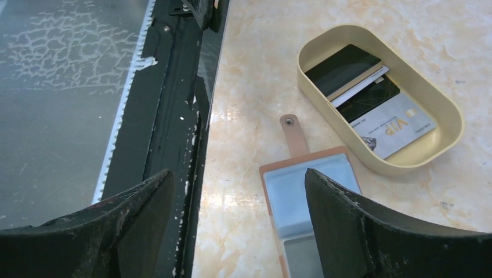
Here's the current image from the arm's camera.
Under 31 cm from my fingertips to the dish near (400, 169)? yes
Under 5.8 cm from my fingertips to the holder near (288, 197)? no
